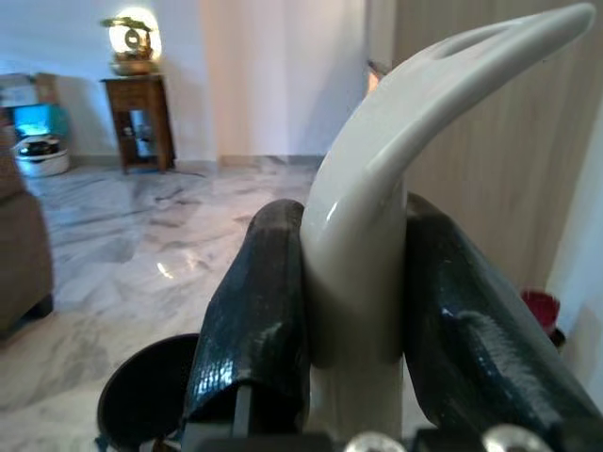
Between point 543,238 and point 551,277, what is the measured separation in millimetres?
121

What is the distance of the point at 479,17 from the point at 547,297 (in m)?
0.62

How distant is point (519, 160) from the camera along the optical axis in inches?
33.54

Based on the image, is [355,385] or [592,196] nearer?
[355,385]

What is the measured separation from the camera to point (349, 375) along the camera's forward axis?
7.5 cm

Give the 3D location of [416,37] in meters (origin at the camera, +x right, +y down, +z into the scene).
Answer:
(0.241, -0.385, 0.792)

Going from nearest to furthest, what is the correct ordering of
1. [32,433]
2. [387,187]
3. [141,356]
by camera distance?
[387,187] → [141,356] → [32,433]

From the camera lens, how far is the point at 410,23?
0.79 meters

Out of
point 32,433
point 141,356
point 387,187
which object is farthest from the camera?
point 32,433

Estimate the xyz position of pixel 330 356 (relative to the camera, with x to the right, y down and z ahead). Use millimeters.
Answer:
(6, 26, 74)

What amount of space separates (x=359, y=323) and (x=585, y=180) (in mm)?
1013

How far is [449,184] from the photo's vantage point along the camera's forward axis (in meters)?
0.89

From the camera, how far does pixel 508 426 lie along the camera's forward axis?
70 millimetres

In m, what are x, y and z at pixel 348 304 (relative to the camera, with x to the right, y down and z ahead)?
(0.008, 0.015, 0.067)

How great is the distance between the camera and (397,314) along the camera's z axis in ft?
0.24

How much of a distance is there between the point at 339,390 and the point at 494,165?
908 millimetres

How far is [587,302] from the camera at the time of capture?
0.88 meters

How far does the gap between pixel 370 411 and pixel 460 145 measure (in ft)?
2.85

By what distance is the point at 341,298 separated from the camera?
0.220 ft

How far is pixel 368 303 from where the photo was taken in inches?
2.66

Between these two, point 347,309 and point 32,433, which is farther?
point 32,433

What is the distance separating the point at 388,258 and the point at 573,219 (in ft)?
3.40
